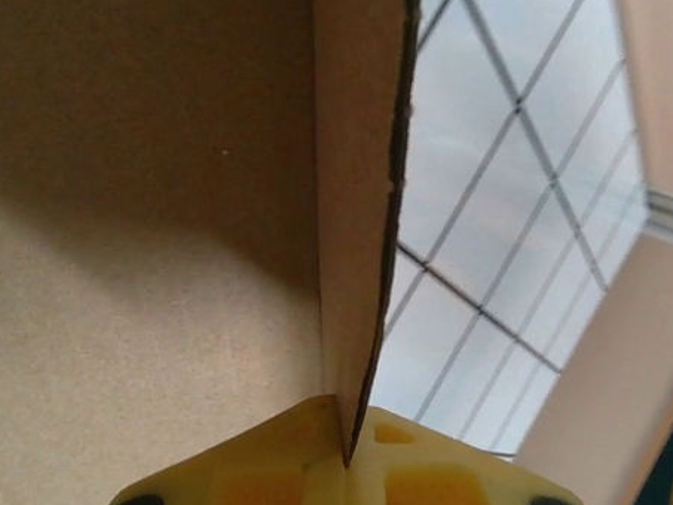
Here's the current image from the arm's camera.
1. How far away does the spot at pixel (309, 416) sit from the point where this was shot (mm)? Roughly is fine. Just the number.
86
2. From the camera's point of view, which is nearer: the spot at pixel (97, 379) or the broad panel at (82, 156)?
broad panel at (82, 156)
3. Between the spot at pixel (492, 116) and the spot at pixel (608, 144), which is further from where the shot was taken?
spot at pixel (608, 144)
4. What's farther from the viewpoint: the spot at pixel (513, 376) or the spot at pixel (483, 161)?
spot at pixel (513, 376)
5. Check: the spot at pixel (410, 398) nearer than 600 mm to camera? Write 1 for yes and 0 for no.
1
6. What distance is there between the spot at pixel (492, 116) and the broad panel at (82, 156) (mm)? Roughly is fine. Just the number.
211
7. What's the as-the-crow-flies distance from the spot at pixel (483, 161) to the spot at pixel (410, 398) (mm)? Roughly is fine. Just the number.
154
